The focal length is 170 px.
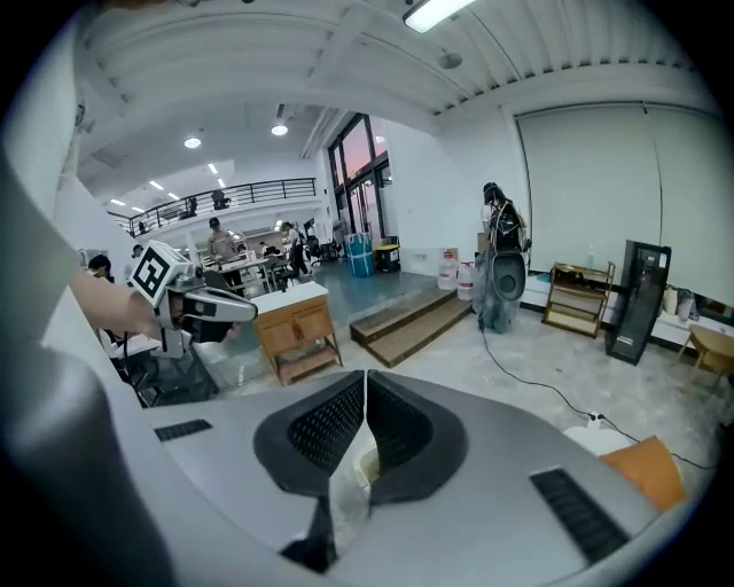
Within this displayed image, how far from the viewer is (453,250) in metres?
2.584

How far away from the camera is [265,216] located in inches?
246.69

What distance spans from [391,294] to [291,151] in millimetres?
7630

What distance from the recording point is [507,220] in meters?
1.256

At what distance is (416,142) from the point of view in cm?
248.1

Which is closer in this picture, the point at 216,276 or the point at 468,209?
the point at 216,276

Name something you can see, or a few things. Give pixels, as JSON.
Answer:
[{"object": "cream bin", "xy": [365, 463]}]

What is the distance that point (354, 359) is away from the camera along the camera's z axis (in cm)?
163.2

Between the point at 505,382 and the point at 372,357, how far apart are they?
1168 millimetres

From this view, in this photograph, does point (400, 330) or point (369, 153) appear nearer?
point (400, 330)

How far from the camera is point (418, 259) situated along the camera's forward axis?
3129 millimetres

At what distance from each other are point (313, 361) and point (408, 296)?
4.852 feet

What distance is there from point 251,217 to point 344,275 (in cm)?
507.4

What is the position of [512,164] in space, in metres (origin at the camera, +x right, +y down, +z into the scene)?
(1.782, -1.570, 1.528)

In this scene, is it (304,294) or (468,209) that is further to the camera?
(468,209)

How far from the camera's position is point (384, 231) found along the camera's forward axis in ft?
14.493

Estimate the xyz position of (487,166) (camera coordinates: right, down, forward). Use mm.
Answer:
(1588, -1652, 1782)

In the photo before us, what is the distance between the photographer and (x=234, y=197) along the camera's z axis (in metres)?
5.242
